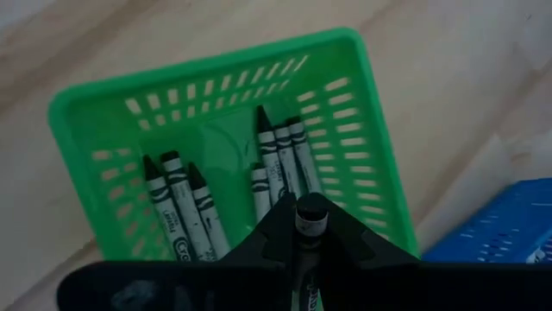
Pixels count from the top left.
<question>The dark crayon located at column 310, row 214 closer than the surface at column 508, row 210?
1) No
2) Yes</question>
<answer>2) Yes</answer>
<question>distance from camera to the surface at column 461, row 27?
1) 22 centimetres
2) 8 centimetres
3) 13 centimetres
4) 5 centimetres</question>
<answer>1) 22 centimetres</answer>
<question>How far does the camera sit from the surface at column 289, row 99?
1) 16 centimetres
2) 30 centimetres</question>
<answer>1) 16 centimetres</answer>
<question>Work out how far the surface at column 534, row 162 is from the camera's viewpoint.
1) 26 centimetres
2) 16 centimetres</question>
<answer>1) 26 centimetres</answer>
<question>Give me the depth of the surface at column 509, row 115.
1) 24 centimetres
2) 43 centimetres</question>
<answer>1) 24 centimetres</answer>
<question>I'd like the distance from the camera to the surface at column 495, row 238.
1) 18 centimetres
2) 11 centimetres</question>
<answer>1) 18 centimetres</answer>
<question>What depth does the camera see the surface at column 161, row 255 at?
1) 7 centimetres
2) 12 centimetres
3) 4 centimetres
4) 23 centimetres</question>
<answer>2) 12 centimetres</answer>
